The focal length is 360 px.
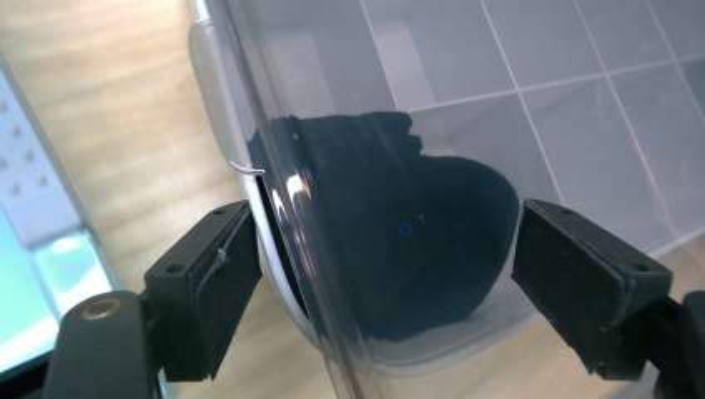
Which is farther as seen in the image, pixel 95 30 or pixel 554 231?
pixel 95 30

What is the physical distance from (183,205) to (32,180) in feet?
0.279

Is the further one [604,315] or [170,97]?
[170,97]

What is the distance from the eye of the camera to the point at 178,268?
2.61 inches

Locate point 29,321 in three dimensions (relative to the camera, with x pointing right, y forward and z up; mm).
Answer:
(-118, 131, -45)

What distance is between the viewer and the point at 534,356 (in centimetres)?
19.7

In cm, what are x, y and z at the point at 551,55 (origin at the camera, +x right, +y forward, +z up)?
(13.2, 23.9, 9.6)

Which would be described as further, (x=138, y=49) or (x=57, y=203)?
(x=138, y=49)

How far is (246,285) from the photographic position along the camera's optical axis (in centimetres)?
8.7

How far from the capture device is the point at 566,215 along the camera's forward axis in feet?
0.277

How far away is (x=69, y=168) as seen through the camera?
0.148 m

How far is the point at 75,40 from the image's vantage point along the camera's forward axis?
0.159 m

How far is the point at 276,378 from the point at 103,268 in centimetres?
10.4

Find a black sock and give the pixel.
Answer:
[416, 241]

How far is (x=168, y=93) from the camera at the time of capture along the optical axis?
0.167m

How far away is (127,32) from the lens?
0.548 feet

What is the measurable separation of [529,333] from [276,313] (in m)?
0.139

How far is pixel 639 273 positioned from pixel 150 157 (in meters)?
0.172
